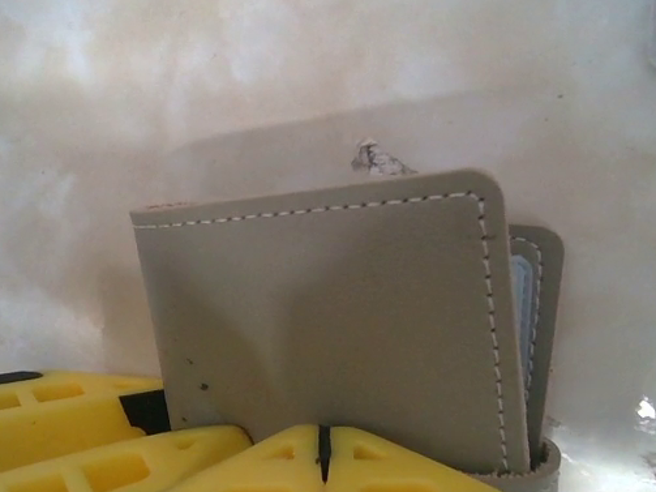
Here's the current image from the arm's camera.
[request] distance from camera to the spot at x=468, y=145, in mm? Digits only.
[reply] 90
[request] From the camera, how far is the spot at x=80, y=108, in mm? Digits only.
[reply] 115
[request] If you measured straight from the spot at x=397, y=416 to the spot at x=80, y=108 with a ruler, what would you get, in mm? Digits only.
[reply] 94
